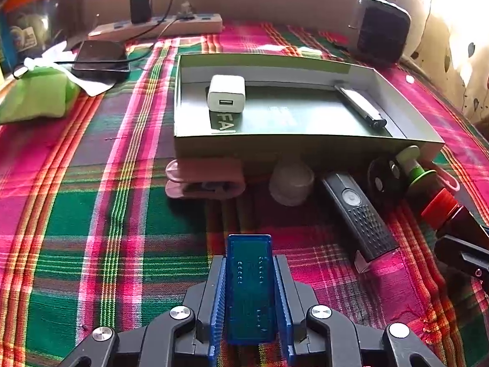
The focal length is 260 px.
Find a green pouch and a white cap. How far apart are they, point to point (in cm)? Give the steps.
Green pouch: pixel (35, 97), depth ≈ 17.8 cm
White cap: pixel (291, 182), depth ≈ 15.8 cm
Offset in the image plane ≈ 25.6 cm
Depth offset = 17.8 - 15.8 = 2.0 cm
Straight-line distance = √(offset in the image plane² + depth offset²) = √(25.6² + 2.0²) = 25.7 cm
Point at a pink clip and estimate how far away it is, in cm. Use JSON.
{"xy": [206, 178], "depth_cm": 14.6}
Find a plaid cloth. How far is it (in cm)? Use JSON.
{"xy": [60, 247], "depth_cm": 12.9}
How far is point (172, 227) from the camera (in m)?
0.149
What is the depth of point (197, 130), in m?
0.203
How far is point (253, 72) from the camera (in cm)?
25.9
